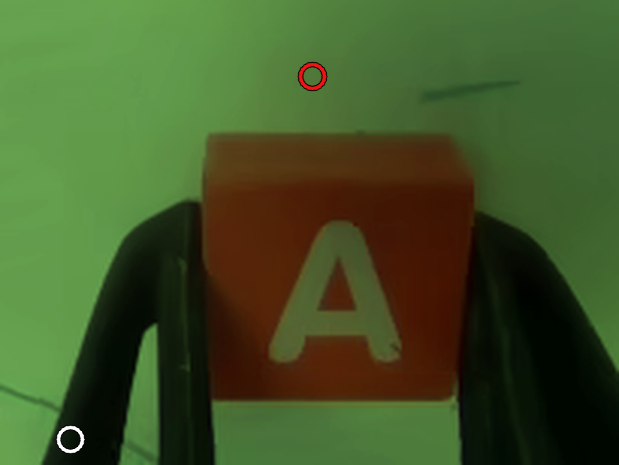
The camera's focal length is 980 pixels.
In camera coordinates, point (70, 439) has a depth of 87 mm.
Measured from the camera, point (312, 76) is 108 mm away.
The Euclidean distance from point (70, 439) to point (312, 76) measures 47 mm.
